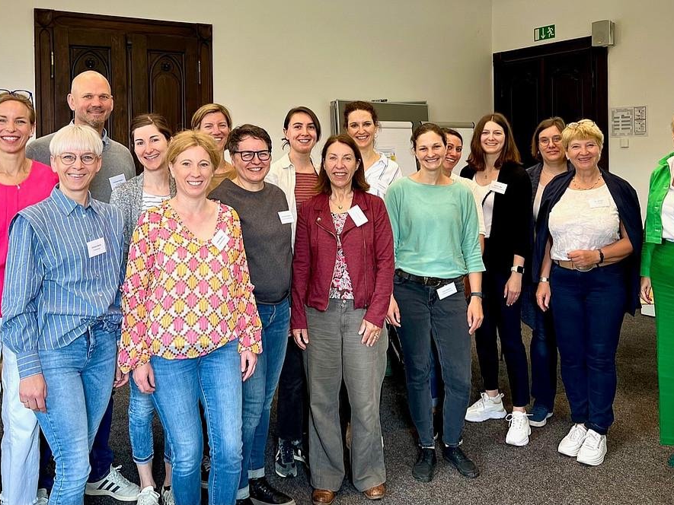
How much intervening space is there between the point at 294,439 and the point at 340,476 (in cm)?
35

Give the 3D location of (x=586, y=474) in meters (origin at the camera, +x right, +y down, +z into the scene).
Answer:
(1.14, 1.02, 3.02)

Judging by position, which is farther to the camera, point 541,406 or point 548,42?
point 548,42

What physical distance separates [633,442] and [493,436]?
70 cm

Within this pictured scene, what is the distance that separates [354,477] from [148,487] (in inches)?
33.7

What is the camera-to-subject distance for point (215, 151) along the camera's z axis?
2267mm

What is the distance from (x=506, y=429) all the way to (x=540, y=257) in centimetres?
96

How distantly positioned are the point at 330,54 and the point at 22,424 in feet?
17.2

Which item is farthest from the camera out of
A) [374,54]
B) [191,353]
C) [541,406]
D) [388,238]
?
[374,54]

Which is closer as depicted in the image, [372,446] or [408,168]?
[372,446]

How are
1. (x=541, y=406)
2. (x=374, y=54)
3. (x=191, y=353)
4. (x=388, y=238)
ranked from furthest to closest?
(x=374, y=54) → (x=541, y=406) → (x=388, y=238) → (x=191, y=353)

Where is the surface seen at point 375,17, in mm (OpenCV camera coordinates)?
(412, -2493, 6981)

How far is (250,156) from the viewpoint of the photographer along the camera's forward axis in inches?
95.6

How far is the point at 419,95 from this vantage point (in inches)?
289

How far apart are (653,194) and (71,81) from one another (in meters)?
4.65

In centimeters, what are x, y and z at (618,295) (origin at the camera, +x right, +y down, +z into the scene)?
(133, 20, 313)

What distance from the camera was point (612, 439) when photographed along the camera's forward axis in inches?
134

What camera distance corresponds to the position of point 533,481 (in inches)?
116

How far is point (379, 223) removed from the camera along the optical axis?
266 centimetres

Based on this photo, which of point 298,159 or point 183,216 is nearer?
point 183,216

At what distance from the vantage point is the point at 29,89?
212 inches

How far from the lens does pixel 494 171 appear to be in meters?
3.54

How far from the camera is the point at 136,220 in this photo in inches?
101
